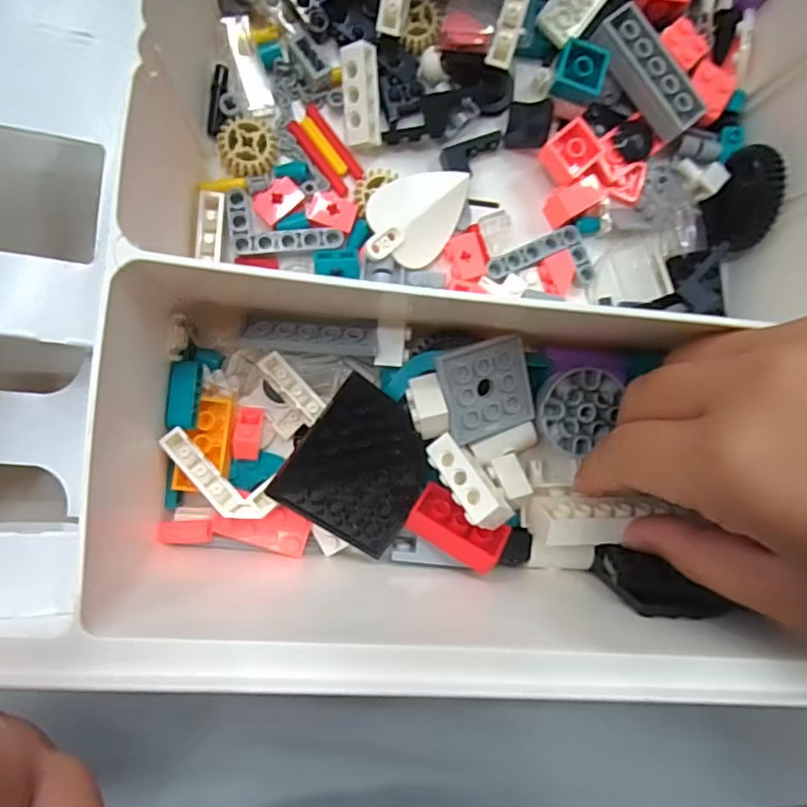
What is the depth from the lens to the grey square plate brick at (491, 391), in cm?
18.7
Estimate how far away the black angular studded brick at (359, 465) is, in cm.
18.3
